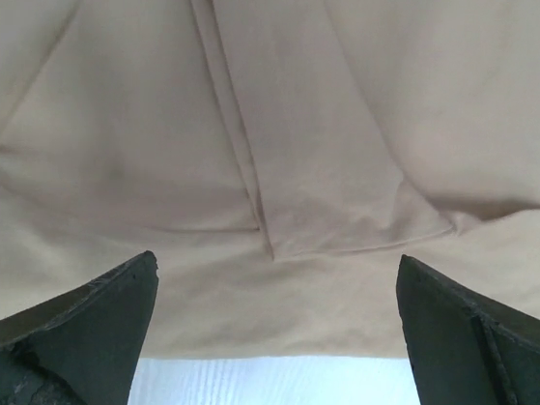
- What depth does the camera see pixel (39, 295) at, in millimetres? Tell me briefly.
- From where the picture was taken, pixel (39, 295) is about 194 millimetres away.
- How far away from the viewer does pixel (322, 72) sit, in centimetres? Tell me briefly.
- Pixel (322, 72) has a depth from the camera of 18.9 centimetres.
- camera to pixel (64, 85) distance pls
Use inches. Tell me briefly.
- The z-distance from the camera to pixel (64, 85) is 6.5 inches.
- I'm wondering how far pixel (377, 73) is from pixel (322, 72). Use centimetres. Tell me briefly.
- Straight-line distance, pixel (322, 72) to pixel (377, 73): 2.8 centimetres.
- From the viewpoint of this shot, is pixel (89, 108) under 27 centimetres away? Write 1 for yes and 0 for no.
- 1
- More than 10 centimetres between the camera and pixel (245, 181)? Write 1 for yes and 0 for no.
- 1
